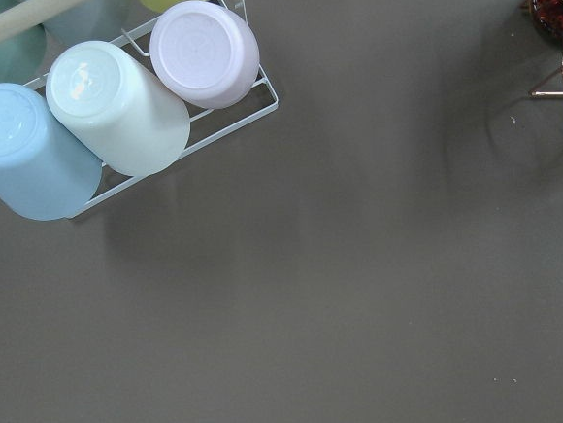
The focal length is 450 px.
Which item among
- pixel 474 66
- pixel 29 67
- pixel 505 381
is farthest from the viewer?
pixel 474 66

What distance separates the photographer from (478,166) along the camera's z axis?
43.0 cm

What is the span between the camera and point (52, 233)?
419 mm

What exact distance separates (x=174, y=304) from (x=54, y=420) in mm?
146

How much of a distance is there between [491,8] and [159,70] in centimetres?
35.0

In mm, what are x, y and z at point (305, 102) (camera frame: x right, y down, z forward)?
(23, -105, 436)

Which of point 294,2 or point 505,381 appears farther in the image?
point 294,2

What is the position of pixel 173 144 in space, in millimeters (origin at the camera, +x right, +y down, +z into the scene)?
(-78, -48, 326)

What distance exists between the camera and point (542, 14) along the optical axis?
43.1 cm

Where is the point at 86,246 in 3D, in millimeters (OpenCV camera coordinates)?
(-181, 32, 417)

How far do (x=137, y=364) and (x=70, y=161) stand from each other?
0.659 feet

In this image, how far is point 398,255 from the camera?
419mm

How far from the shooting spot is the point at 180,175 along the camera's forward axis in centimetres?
42.7

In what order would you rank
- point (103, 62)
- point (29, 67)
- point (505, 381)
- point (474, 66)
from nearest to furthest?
1. point (103, 62)
2. point (29, 67)
3. point (505, 381)
4. point (474, 66)

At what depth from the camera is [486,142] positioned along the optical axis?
0.43m

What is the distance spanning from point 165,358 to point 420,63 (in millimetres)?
367

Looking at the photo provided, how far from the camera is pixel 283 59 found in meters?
0.44

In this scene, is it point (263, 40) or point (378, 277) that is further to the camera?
point (263, 40)

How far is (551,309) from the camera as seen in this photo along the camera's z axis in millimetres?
414

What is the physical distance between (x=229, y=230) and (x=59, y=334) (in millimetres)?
180

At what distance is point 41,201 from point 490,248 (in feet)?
1.24

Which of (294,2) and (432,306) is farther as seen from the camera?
(294,2)

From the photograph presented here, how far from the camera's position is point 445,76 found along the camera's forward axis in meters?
0.44
